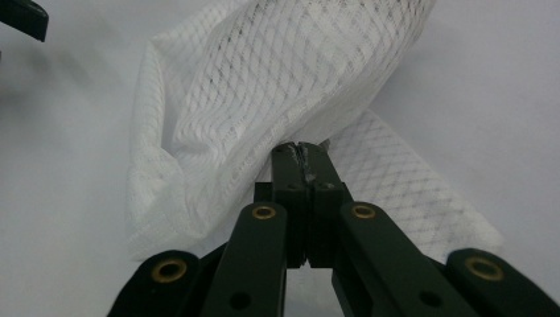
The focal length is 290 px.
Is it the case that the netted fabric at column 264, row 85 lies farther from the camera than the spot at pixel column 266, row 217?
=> yep
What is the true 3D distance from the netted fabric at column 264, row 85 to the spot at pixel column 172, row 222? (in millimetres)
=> 82mm
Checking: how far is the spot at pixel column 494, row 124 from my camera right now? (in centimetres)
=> 15.2cm
